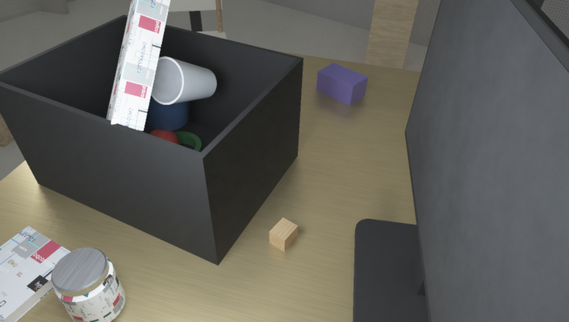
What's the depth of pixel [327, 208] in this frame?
71.5 cm
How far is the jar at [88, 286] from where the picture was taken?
48.5 cm
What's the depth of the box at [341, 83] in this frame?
95.7 cm
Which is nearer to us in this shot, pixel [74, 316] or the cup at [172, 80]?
Pixel [74, 316]
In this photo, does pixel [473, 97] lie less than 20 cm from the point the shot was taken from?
No
